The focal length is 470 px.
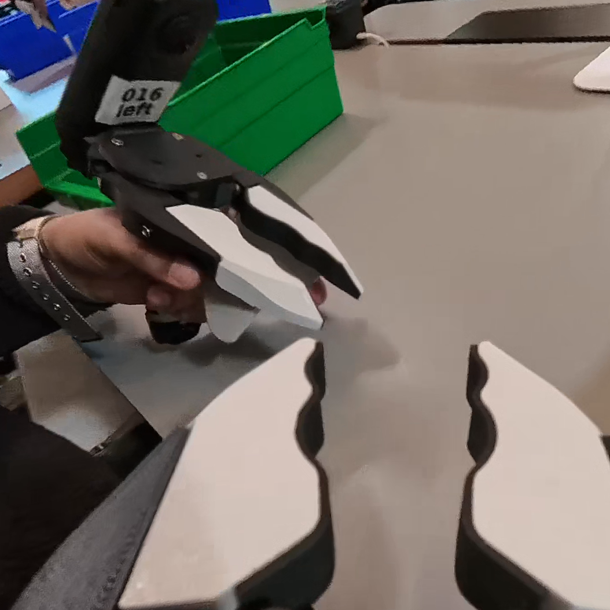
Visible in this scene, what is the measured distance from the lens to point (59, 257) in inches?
12.59

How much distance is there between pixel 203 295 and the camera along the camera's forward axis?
304 mm

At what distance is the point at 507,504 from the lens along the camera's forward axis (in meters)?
0.07

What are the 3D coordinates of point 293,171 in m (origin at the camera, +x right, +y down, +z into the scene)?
(-0.003, -0.136, 0.532)

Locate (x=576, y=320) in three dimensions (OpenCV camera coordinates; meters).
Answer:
(0.155, 0.008, 0.240)

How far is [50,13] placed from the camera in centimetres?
131.5

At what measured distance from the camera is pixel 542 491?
70 millimetres

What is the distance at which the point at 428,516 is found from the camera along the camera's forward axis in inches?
7.64

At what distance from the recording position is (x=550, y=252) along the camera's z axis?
28.9 cm

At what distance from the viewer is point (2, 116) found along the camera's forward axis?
3.609 ft

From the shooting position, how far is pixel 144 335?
0.40 metres

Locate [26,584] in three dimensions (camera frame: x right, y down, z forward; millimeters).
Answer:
(-119, 126, 220)
